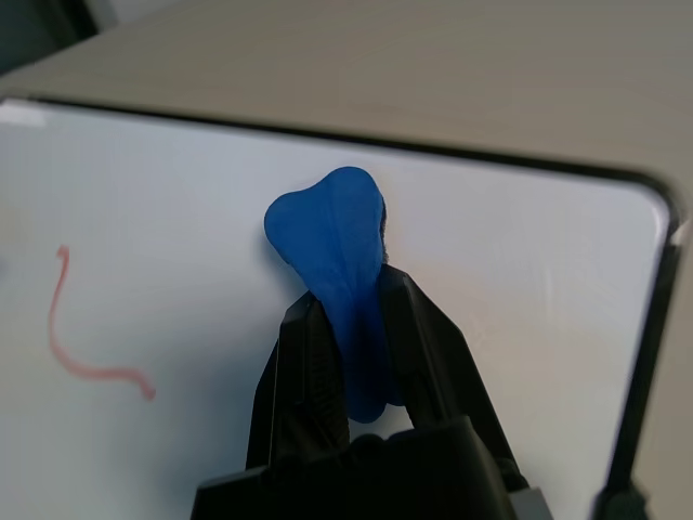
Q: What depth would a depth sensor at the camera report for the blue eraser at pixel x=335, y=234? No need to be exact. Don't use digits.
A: Thirteen centimetres
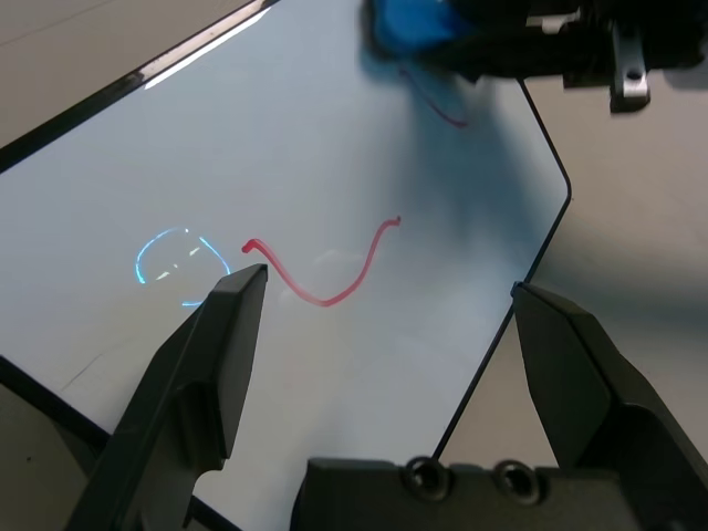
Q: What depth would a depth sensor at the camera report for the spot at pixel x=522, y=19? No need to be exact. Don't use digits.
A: Twenty-one centimetres
